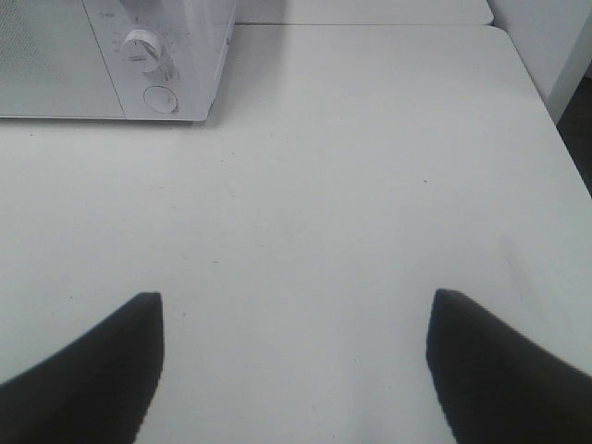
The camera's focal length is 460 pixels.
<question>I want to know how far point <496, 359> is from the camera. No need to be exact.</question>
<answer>Roughly 3 in from the viewpoint.</answer>
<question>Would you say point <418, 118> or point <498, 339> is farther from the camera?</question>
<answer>Point <418, 118> is farther.</answer>
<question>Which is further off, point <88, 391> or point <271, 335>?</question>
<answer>My answer is point <271, 335>.</answer>
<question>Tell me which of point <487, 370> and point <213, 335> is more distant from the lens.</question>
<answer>It would be point <213, 335>.</answer>
